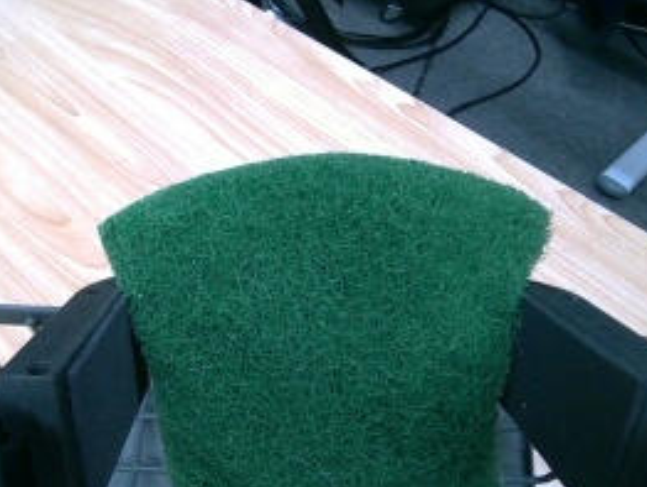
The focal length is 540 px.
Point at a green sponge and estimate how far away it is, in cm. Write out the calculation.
Position in the image: (324, 270)
Endpoints: (151, 373), (506, 369)
Size in the image = √((506 − 151)² + (373 − 369)²) = 355 px
Physical size ≈ 6.0 cm
Distance from the camera = focal length × physical size ÷ size in the image = 540 × 6.0 ÷ 355 = 9.1 cm
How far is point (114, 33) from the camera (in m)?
0.416
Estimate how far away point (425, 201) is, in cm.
8.9
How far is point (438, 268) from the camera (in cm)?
8.8
